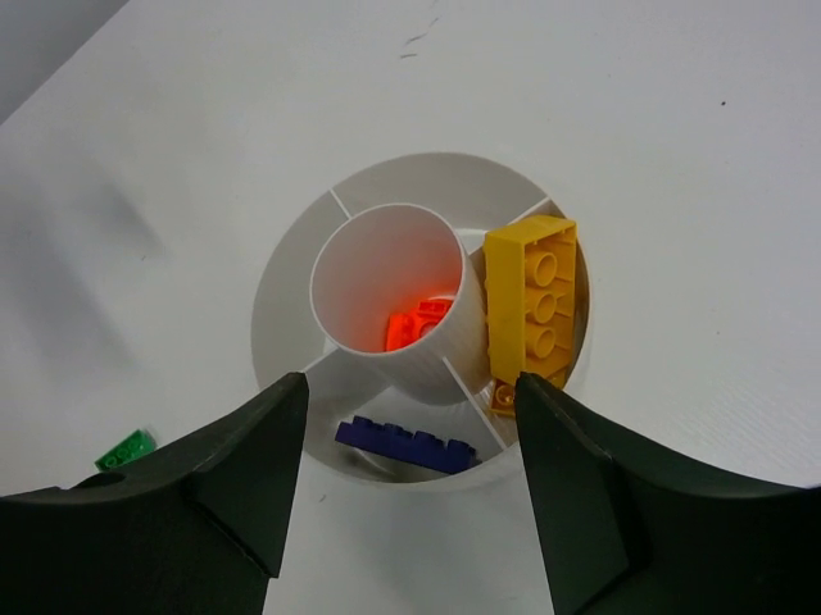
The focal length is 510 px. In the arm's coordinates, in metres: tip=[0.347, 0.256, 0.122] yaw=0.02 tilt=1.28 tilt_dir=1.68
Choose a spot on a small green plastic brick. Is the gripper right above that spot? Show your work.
Small green plastic brick: pixel (137, 445)
Spot straight below the gripper: (490, 450)
Offset right in the image ≈ -0.227 m
Offset up in the image ≈ 0.014 m
Image right, in the arm's axes = (cos(yaw), sin(yaw)) = (cos(0.02), sin(0.02)) = (1.000, 0.020)
Image up, in the arm's axes = (-sin(yaw), cos(yaw)) = (-0.020, 1.000)
Move = offset right × image right + offset up × image up = -0.227 × (1.000, 0.020) + 0.014 × (-0.020, 1.000) = (-0.227, 0.009) m
Target = tip + move = (0.347, 0.256) + (-0.227, 0.009) = (0.120, 0.265) m
Length of the move = √((-0.227)² + 0.009²) = 0.227 m
Lined up (within 0.02 m)? 0.227 ≥ 0.02, so no
